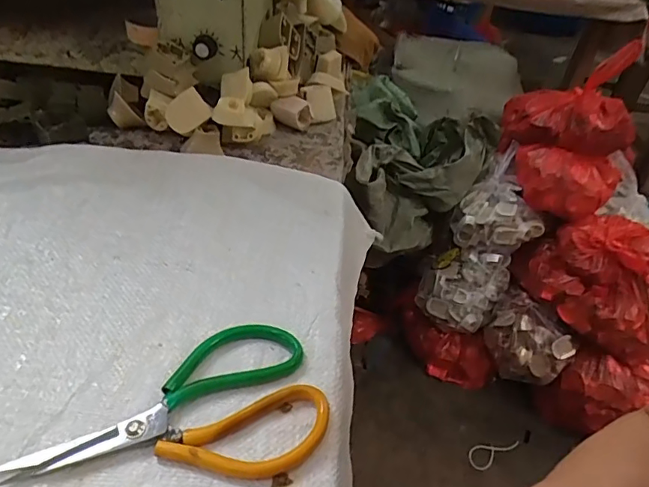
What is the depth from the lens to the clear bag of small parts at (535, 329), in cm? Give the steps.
Opposite edges: (494, 312), (566, 365)
True size across the view ≈ 20.2 cm
Size in pixels = √((566 − 494)² + (365 − 312)²) = 89 px
Focal length ≈ 500 px
Distance = focal length × true size ÷ size in pixels = 500 × 20.2 ÷ 89 = 113.5 cm
